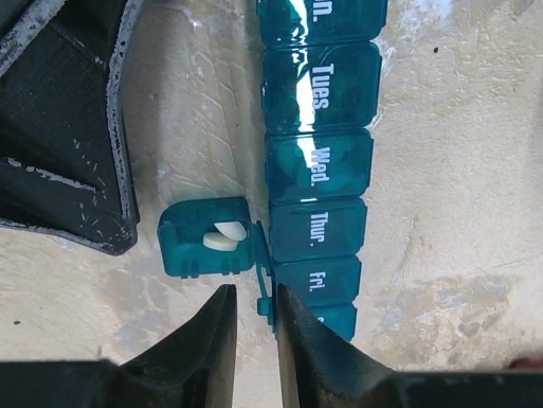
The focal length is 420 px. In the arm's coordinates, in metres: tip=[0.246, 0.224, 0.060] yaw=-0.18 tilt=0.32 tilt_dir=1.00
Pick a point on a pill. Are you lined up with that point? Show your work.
Pill: pixel (234, 230)
Spot straight below the gripper: (246, 237)
Gap right in the image ≈ -0.005 m
Gap up in the image ≈ 0.003 m
Image right, in the arm's axes = (cos(yaw), sin(yaw)) = (cos(-0.18), sin(-0.18)) = (0.984, -0.179)
Image up, in the arm's axes = (-sin(yaw), cos(yaw)) = (0.179, 0.984)
Move = gap right × image right + gap up × image up = -0.005 × (0.984, -0.179) + 0.003 × (0.179, 0.984) = (-0.004, 0.004) m
Target = tip + move = (0.246, 0.224) + (-0.004, 0.004) = (0.242, 0.228) m
Length of the move = √((-0.004)² + 0.004²) = 0.006 m
Lined up (within 0.02 m)? 0.006 < 0.02, so yes
